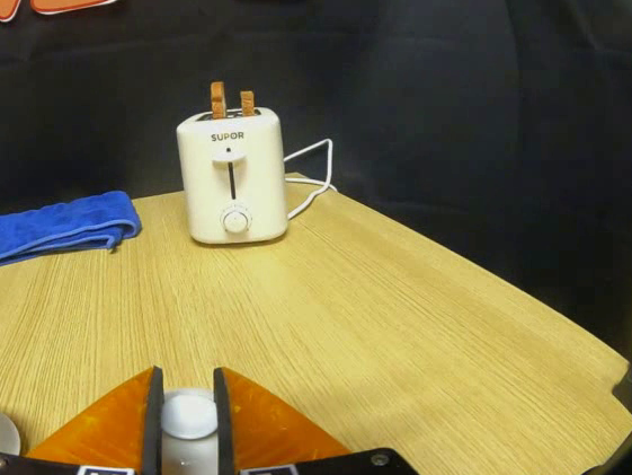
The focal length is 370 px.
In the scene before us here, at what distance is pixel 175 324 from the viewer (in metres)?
0.306

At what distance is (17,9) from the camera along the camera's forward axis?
0.344m

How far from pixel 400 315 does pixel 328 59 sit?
613mm

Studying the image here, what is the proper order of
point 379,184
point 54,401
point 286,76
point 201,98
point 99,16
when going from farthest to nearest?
1. point 379,184
2. point 286,76
3. point 201,98
4. point 99,16
5. point 54,401

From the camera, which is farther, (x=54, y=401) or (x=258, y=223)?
(x=258, y=223)

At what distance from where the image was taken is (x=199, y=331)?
0.978 ft

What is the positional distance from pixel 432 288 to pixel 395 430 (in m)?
0.190

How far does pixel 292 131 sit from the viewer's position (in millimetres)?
740

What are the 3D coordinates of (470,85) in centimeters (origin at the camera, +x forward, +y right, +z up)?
(65.5, 35.7, 33.4)

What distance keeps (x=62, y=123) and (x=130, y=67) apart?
17.5 centimetres

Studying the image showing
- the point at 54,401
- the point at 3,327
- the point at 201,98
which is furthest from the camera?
the point at 201,98

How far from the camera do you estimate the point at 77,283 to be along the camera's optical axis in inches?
14.14

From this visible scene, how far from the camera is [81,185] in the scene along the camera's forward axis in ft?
1.908

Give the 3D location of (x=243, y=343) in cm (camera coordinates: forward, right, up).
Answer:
(28.5, -5.4, -10.0)

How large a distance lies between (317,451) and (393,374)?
0.185 meters

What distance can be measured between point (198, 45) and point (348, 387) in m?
0.645

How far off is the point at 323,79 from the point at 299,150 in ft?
0.610

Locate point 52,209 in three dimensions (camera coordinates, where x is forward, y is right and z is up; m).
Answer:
(0.517, -0.462, 0.054)

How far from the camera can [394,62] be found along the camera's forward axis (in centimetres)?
69.8

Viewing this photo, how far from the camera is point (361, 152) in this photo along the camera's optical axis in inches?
32.29

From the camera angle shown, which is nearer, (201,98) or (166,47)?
(166,47)

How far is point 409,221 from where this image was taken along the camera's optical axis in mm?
825

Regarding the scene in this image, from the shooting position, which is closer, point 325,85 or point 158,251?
point 158,251
